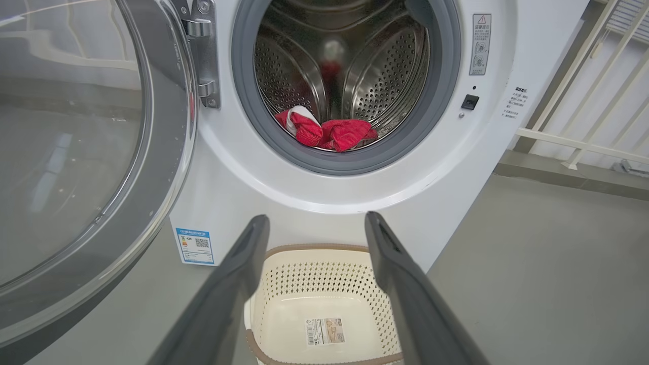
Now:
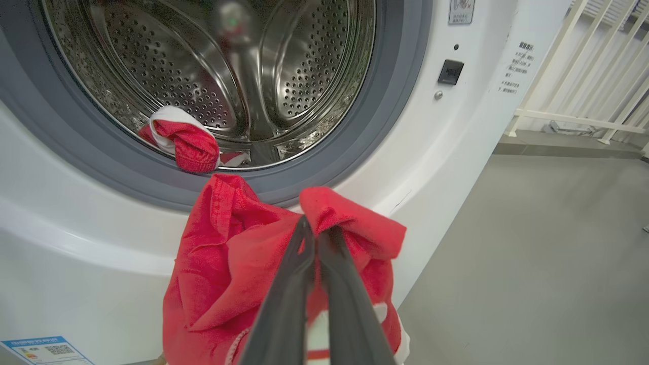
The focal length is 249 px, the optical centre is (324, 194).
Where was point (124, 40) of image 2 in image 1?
[259, 60]
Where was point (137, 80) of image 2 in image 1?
[261, 87]
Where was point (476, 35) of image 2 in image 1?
[487, 82]
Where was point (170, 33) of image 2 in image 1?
[289, 58]
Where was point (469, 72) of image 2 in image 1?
[482, 103]
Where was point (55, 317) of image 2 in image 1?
[212, 216]
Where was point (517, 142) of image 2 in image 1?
[576, 175]
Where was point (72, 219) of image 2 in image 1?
[244, 158]
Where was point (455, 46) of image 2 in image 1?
[473, 87]
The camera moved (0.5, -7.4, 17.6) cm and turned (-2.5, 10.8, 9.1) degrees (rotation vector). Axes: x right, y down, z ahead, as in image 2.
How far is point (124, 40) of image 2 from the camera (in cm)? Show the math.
Same point in image 1: (259, 60)
Lens distortion: too large to triangulate
Estimated depth ≈ 42.1 cm
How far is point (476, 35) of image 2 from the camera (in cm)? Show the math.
Same point in image 1: (487, 82)
Lens distortion: too large to triangulate
Estimated depth ≈ 22.0 cm
